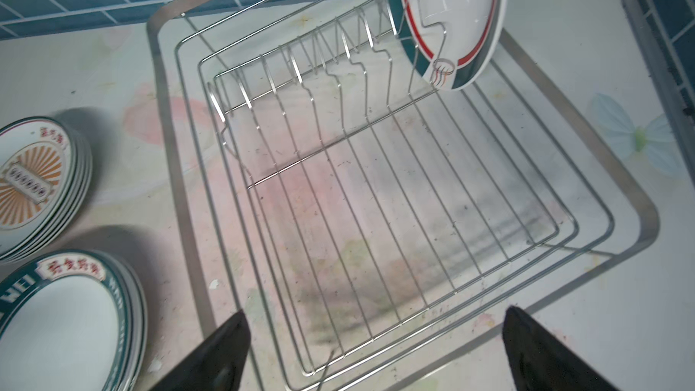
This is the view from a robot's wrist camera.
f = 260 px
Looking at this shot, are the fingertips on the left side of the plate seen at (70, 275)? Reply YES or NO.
NO
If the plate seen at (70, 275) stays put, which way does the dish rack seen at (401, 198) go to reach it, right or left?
Left
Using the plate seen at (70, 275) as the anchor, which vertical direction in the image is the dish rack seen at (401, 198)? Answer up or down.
Up
